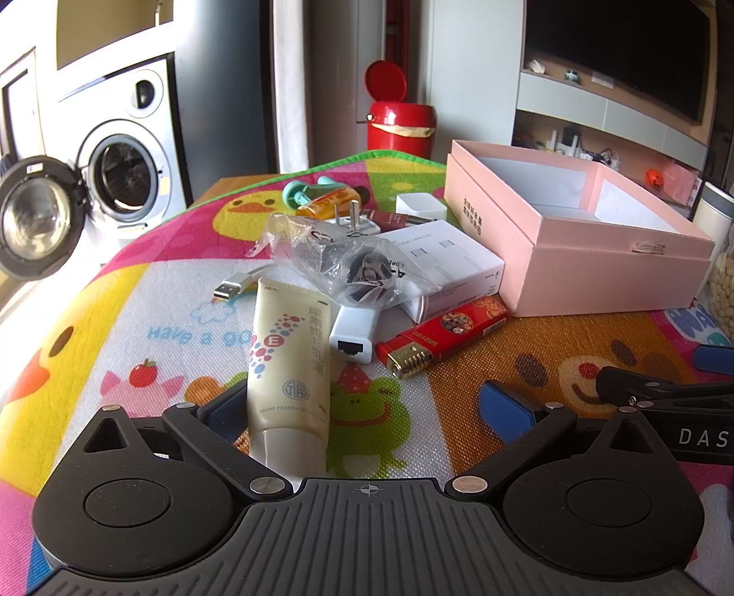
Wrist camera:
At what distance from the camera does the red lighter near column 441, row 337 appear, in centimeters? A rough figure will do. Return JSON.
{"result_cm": 17}

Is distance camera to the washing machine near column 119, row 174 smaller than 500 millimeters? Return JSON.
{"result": false}

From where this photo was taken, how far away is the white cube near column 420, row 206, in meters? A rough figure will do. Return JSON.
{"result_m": 0.28}

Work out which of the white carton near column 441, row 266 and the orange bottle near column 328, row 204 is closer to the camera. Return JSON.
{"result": "white carton"}

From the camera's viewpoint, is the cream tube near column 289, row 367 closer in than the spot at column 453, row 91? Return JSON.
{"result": true}

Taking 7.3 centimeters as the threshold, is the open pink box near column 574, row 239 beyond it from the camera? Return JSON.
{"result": true}

